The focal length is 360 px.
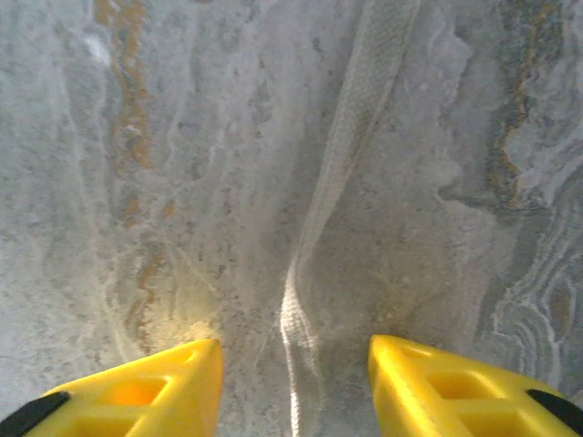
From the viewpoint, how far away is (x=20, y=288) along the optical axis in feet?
0.316

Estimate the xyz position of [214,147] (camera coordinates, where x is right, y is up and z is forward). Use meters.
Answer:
(-0.017, 0.016, 0.078)

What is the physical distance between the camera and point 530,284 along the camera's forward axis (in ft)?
0.271

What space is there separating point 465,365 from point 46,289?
105 millimetres

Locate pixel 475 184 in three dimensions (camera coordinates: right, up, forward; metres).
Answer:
(0.039, 0.007, 0.076)

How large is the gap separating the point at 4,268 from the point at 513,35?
0.131m

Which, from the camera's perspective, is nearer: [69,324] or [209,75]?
[209,75]

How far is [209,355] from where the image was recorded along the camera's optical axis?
0.266 feet

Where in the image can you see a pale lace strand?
(342, 155)

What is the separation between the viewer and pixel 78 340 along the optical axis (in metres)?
0.101

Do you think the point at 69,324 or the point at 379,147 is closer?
the point at 379,147

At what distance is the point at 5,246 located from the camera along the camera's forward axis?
0.092 meters

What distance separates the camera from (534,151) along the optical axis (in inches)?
2.84

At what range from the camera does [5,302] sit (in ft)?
0.324

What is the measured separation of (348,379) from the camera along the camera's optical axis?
0.319 ft

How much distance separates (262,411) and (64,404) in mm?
58
